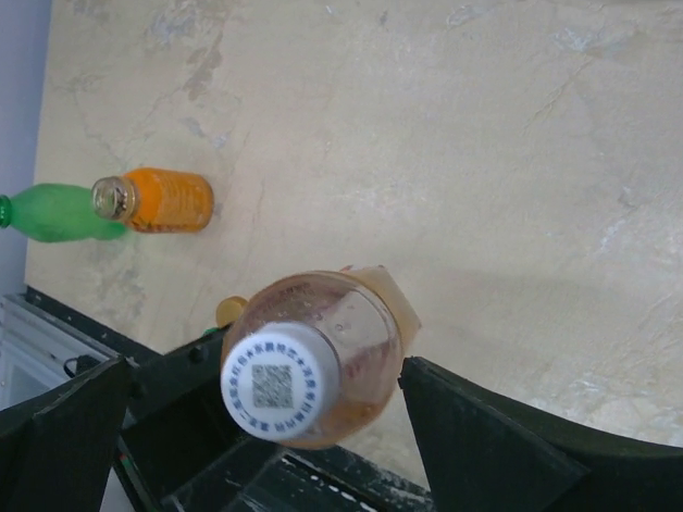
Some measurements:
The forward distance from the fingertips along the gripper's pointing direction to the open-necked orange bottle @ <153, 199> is 26.7 cm.
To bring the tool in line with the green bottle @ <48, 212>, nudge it left.
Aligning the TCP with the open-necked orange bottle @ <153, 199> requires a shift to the left.
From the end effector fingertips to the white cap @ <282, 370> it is 2.4 cm.
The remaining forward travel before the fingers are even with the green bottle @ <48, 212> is 29.5 cm.
